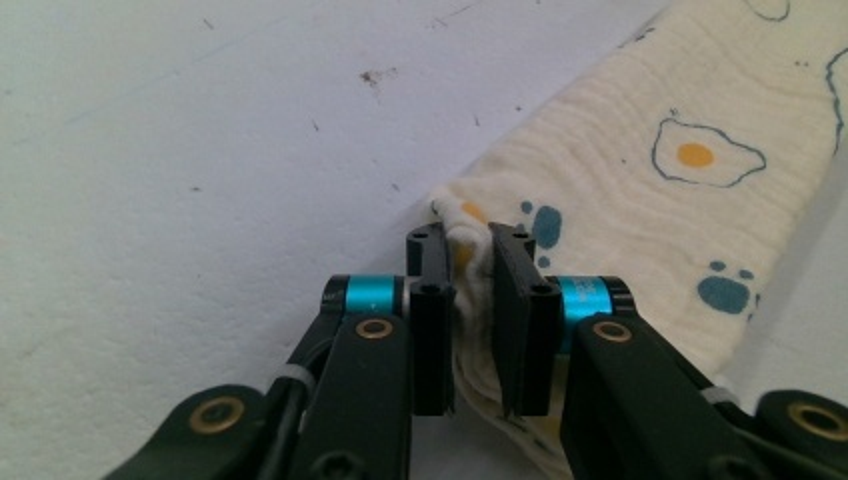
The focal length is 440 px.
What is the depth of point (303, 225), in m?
0.119
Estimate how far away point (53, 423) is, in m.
0.091
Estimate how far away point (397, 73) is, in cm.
14.9
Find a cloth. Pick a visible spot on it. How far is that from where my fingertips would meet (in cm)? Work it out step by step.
Where the fingertips would meet: pixel (461, 268), depth ≈ 11.4 cm
Cloth: pixel (659, 175), depth ≈ 12.5 cm
Ahead = object depth - fingertip depth = 12.5 - 11.4 = 1.1 cm
Right of the fingertips ≈ 5.8 cm
Down from the fingertips ≈ -2.6 cm
Straight-line distance = √(ahead² + right² + down²) = √(1.1² + 5.8² + (-2.6)²) = 6.5 cm
